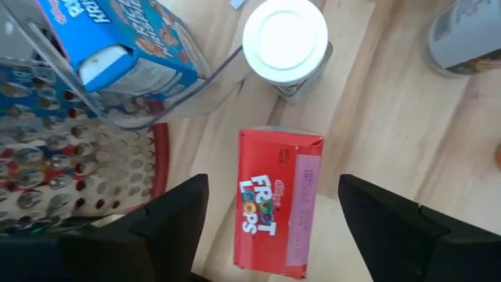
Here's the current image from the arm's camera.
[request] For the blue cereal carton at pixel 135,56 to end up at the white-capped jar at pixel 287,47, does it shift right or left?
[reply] Right
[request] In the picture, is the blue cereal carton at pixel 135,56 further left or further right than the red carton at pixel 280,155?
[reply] Left
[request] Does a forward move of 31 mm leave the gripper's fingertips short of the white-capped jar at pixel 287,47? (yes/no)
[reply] Yes
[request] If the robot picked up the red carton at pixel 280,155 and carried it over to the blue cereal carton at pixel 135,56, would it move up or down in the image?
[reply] Up
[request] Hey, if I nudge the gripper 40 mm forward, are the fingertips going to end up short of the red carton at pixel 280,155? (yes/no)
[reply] No
